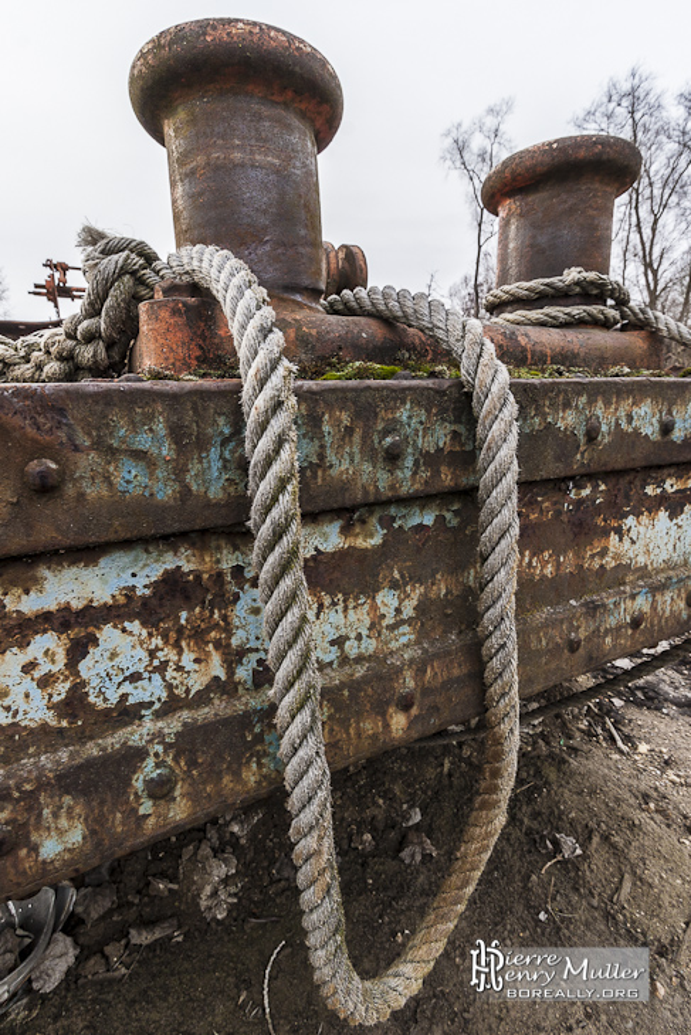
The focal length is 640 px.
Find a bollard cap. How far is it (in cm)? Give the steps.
Pixel: (234, 73)
Edges: (132, 64), (339, 84)
Size in pixels = √((339 − 132)² + (84 − 64)²) = 208 px
Physical size ≈ 28.0 cm
Distance from the camera = focal length × physical size / size in pixels = 640 × 28.0 / 208 = 86.2 cm
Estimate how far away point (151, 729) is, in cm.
53.8
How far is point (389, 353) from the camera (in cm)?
89.7
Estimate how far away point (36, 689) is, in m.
0.50
